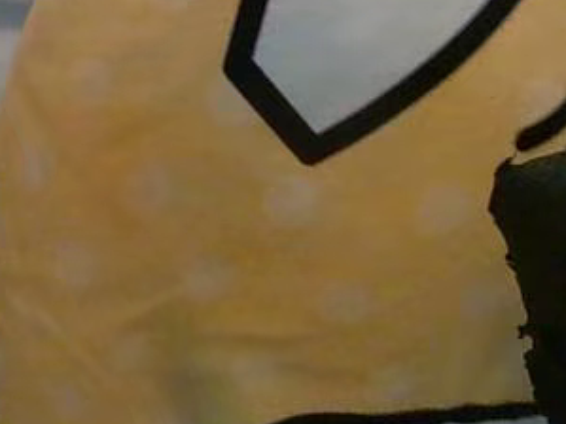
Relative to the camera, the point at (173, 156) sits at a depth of 17.3 centimetres.
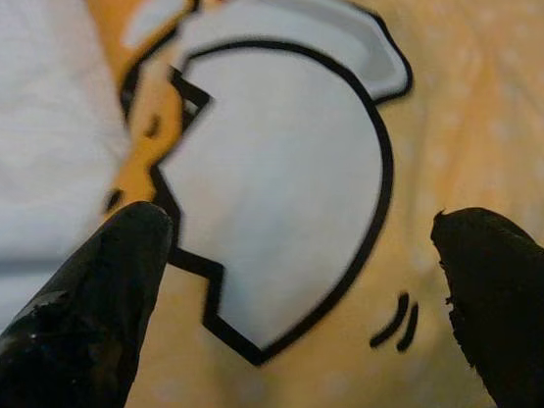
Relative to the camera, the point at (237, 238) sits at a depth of 15.2 centimetres.
